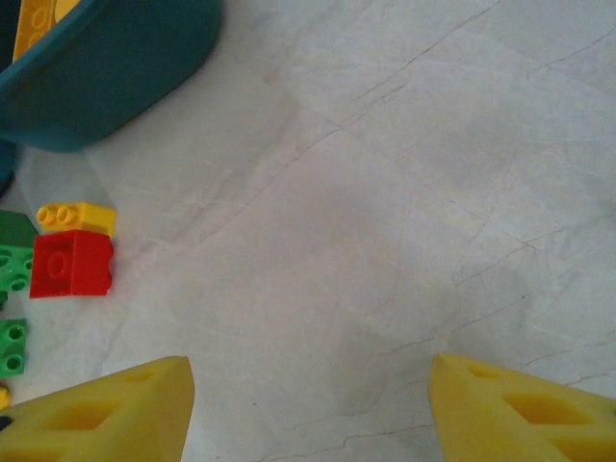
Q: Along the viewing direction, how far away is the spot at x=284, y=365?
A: 15.1 centimeters
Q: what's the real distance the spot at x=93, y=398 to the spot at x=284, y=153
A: 12.1 centimeters
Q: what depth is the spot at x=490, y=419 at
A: 6.4 centimeters
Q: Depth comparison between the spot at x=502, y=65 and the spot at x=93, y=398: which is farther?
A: the spot at x=502, y=65
